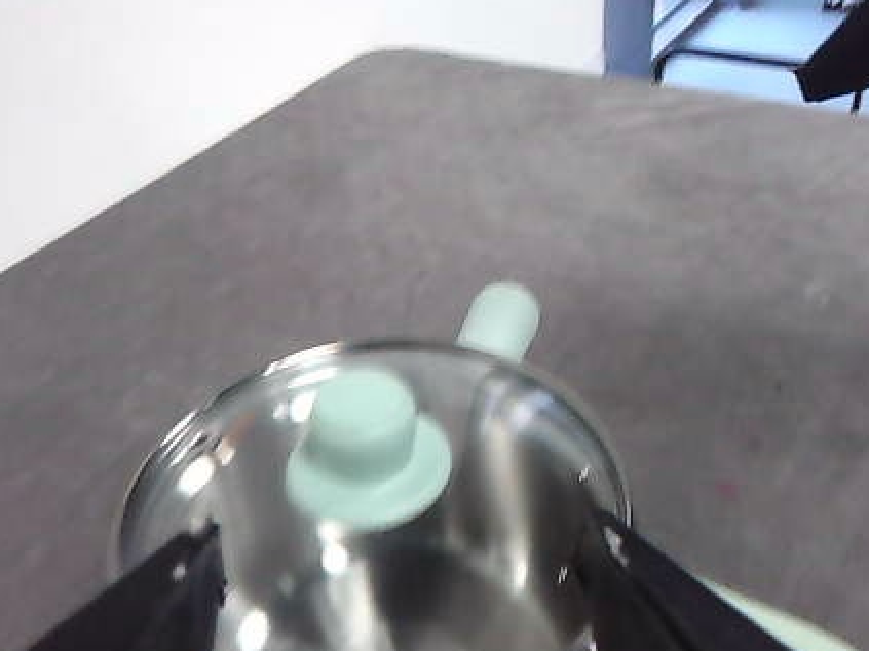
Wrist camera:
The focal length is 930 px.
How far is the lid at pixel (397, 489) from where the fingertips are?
Roughly 5.8 inches

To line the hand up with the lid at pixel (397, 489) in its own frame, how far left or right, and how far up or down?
Left by 0.1 inches and down by 2.7 inches

